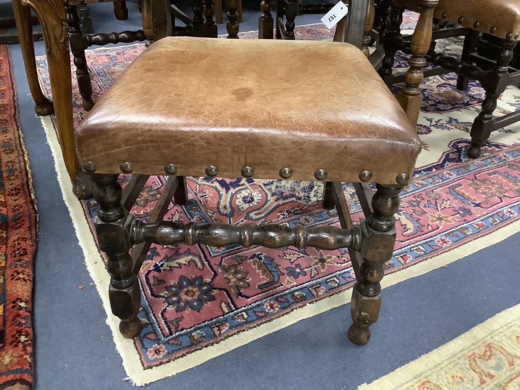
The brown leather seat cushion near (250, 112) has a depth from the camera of ninety-five centimetres.
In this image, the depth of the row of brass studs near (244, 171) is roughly ninety-six centimetres.
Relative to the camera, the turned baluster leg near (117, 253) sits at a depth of one hundred six centimetres.
